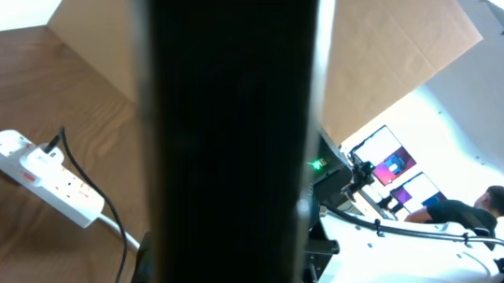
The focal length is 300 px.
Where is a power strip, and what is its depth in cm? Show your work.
Pixel: (35, 167)
Opposite edges: (32, 192), (61, 151)
Size in the image = √((61 − 32)² + (192 − 151)²) = 50 px
Real size ≈ 7.6 cm
Distance from the camera = focal length × real size ÷ size in the image = 300 × 7.6 ÷ 50 = 45.6 cm
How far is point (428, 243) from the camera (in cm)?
27.9
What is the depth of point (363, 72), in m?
0.779
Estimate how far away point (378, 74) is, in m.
0.776
